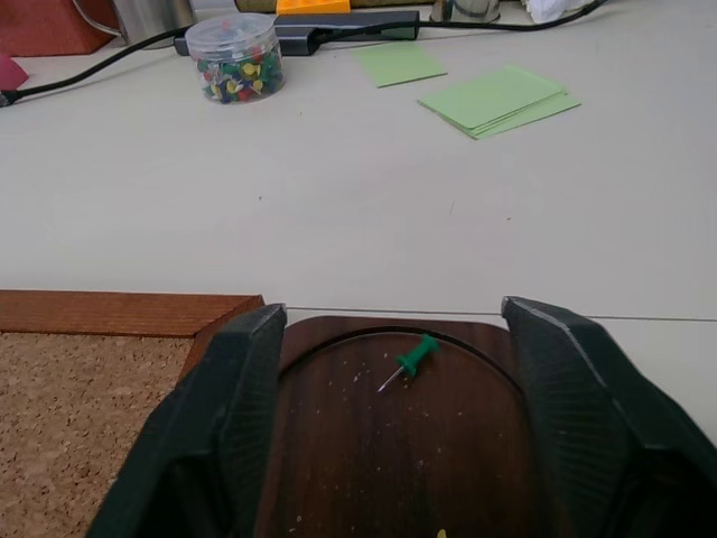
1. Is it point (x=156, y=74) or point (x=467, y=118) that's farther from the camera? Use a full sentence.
Of the pair point (x=156, y=74) and point (x=467, y=118), the one farther out is point (x=156, y=74).
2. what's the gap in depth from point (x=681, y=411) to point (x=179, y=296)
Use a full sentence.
Seen from the camera, point (x=179, y=296) lies further off than point (x=681, y=411) by about 9.6 cm.
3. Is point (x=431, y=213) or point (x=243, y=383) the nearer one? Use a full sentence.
Between point (x=431, y=213) and point (x=243, y=383), the one more in the foreground is point (x=243, y=383).
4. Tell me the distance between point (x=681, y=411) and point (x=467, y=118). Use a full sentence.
Taking depth into account, point (x=681, y=411) and point (x=467, y=118) are 23.7 cm apart.
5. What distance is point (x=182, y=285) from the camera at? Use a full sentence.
In this image, the depth of point (x=182, y=285) is roughly 18.0 cm.
